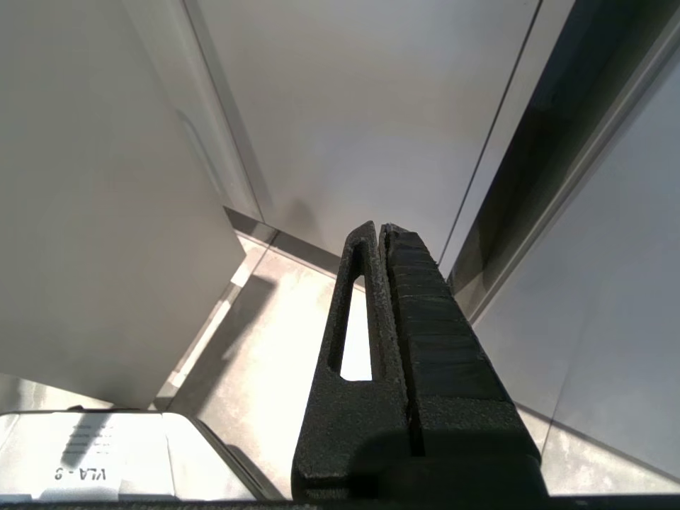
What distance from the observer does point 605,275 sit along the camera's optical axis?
34.7 cm

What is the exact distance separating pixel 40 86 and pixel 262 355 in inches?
22.31

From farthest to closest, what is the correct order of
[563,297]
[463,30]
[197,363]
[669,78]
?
[197,363] > [563,297] > [463,30] > [669,78]

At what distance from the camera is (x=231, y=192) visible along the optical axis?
2.535 feet

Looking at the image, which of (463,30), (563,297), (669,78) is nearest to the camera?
(669,78)

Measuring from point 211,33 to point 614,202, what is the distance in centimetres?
39.1

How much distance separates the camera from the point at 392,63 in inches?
14.83

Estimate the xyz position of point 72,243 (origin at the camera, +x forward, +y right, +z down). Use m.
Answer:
(0.417, -0.243, -0.011)

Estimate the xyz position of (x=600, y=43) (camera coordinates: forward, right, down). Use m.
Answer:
(0.291, 0.169, -0.137)

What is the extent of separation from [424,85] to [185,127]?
394mm

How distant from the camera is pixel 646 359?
1.378 feet

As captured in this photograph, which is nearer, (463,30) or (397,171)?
(463,30)

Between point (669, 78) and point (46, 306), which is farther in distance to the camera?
point (46, 306)

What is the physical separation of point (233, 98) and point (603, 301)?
0.44 m

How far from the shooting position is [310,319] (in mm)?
821

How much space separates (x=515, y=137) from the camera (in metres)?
0.39

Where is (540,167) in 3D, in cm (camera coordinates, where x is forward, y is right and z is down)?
(38.2, 16.9, -7.4)

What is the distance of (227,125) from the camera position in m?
0.59

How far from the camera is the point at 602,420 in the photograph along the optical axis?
0.62 meters

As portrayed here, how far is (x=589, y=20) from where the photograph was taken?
28.7 centimetres

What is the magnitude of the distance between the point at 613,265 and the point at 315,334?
55.5 cm

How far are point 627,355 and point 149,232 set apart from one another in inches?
20.06

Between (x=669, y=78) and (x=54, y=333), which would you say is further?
(x=54, y=333)
